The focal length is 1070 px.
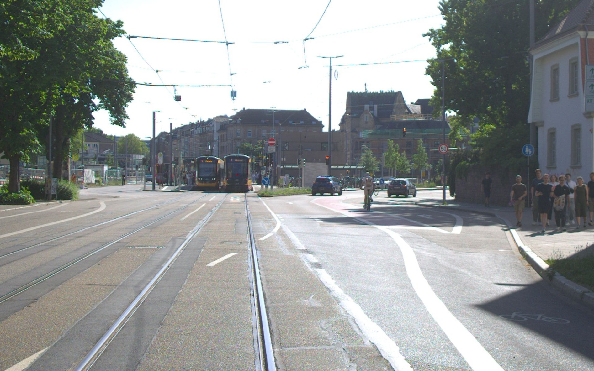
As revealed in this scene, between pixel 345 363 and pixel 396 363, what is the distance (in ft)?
1.39

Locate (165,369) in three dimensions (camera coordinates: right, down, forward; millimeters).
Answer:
(-1029, 1431, 8403)

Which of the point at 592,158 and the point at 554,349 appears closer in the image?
the point at 554,349

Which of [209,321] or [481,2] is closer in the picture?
[209,321]

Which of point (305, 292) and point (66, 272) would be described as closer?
point (305, 292)

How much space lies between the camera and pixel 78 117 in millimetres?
65214

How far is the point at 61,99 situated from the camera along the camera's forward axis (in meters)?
54.6

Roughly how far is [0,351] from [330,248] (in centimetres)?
1385

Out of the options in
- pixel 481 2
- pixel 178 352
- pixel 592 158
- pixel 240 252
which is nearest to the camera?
pixel 178 352

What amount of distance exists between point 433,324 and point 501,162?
49907mm

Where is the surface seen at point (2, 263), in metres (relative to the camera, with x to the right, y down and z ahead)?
(-4.90, 1.29, 17.86)

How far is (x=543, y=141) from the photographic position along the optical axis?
5730cm

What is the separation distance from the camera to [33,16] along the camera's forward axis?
38.6 metres

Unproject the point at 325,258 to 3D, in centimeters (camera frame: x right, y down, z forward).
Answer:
(52, 134, 1976)

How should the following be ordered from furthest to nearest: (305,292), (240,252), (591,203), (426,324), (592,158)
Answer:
1. (592,158)
2. (591,203)
3. (240,252)
4. (305,292)
5. (426,324)

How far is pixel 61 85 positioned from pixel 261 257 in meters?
36.8

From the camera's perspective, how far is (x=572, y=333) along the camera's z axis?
11065 mm

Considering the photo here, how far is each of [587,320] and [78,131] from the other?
5615 cm

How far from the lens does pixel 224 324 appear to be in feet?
35.8

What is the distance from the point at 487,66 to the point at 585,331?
57014mm

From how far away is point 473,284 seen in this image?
16.6m

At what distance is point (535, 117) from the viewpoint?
62.6 m

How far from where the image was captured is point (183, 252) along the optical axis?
20736 millimetres
